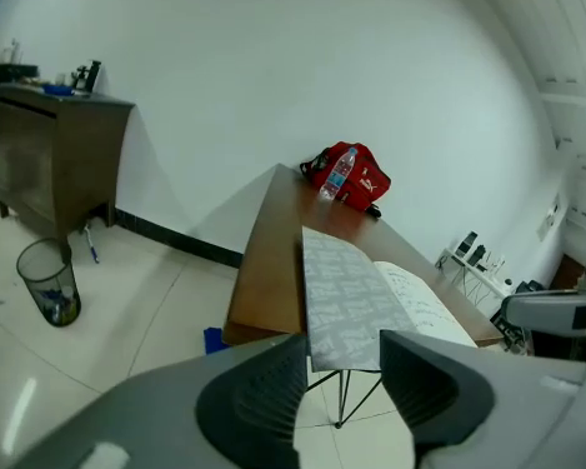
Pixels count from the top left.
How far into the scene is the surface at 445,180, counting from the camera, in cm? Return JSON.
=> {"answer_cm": 100.9}
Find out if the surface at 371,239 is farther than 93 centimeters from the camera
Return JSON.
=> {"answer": false}
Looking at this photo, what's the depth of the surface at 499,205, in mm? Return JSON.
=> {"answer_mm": 1084}
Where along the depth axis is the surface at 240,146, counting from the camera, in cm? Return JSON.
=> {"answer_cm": 93.1}
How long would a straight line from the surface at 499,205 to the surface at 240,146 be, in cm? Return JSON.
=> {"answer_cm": 213.8}
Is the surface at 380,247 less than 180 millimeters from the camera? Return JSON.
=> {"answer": false}
